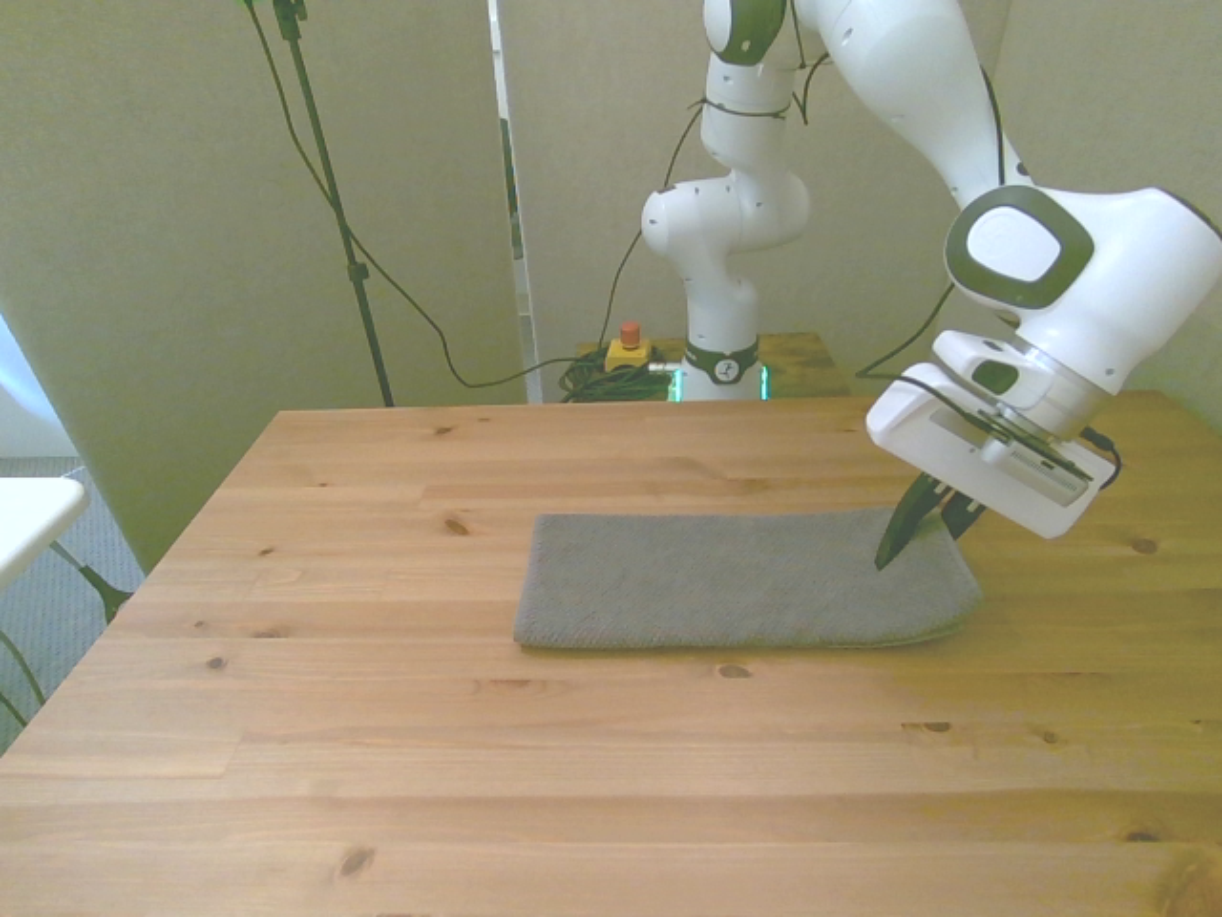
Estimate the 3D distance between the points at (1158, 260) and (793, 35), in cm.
43.8
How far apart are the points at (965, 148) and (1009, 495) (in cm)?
32.9
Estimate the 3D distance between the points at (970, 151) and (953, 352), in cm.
25.1
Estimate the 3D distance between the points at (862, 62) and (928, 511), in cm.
39.7
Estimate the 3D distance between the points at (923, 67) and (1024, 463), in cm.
34.8
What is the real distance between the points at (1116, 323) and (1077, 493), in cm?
15.1
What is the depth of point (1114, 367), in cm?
54.4
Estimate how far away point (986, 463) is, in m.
0.606
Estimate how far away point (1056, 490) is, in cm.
61.3
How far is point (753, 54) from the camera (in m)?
0.787
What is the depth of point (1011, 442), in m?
0.600
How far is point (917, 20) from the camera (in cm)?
62.8
